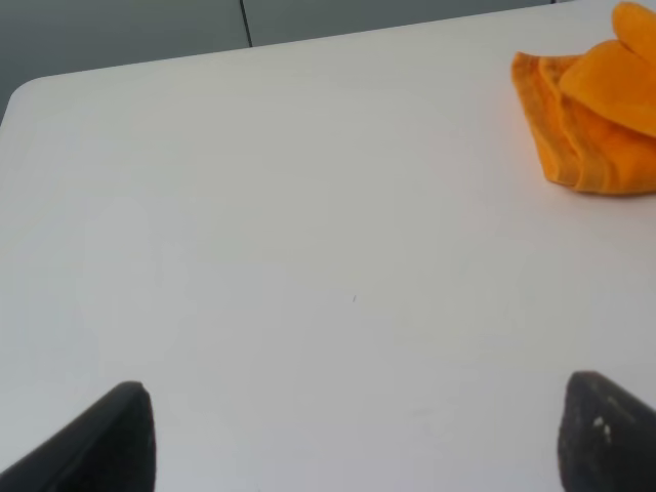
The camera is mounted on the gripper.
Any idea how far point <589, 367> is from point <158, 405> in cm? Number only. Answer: 28.4
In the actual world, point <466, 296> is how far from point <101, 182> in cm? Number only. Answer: 33.0
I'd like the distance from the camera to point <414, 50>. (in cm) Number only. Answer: 64.5
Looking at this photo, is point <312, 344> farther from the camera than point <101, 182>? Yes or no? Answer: no
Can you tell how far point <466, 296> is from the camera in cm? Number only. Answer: 45.1
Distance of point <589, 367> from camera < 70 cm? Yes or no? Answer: yes
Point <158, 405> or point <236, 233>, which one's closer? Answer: point <158, 405>
